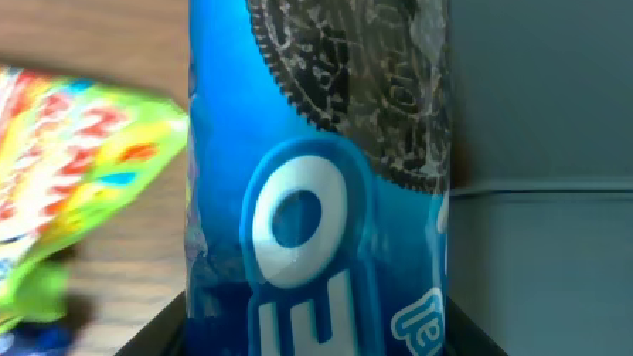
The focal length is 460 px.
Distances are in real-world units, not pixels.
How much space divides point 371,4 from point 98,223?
19.9 cm

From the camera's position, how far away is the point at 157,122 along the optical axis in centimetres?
23.1

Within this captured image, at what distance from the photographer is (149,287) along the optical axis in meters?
0.234

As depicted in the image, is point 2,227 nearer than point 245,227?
No

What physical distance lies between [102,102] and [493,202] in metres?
0.204

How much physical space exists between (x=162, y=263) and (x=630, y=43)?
0.279m

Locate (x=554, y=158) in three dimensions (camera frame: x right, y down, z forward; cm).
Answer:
(12.7, -1.1, 24.5)

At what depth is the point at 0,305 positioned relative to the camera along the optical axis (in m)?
0.194

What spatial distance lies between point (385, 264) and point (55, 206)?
18.9 cm

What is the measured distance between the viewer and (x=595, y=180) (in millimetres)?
245

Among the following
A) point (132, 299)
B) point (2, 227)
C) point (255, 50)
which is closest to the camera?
point (255, 50)

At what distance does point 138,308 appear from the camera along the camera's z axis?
233 millimetres

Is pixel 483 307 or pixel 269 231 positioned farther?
pixel 483 307

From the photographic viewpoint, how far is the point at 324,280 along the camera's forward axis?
62mm

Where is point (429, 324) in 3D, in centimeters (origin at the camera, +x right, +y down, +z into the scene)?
(1.6, 2.1, 6.8)

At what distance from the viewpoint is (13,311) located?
197 mm

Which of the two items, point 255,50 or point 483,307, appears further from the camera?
point 483,307

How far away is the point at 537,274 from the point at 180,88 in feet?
0.689

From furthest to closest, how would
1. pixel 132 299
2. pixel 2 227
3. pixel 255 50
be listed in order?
pixel 132 299
pixel 2 227
pixel 255 50

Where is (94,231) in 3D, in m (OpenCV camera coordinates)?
(-0.114, 0.027, 0.234)

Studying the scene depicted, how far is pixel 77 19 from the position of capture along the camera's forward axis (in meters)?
0.240

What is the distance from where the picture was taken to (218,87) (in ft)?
0.205

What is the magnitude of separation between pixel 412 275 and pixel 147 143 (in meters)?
0.193
